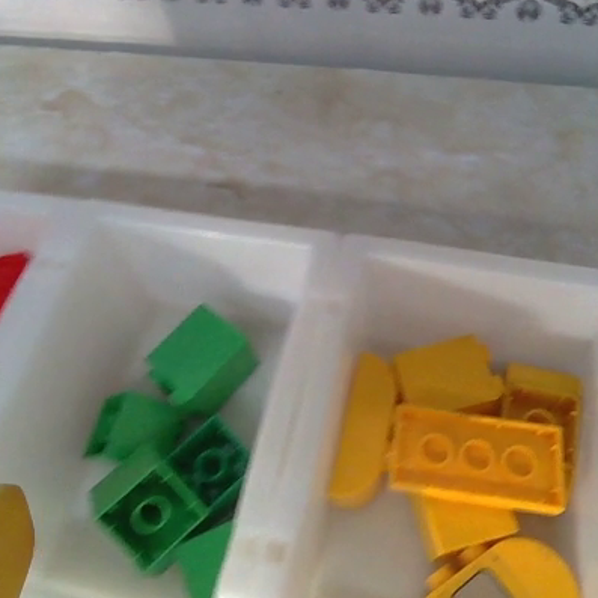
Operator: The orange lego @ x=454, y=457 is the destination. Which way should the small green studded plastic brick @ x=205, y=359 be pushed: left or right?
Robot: Right
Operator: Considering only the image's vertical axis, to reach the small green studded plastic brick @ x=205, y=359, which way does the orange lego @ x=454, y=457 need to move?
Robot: Up
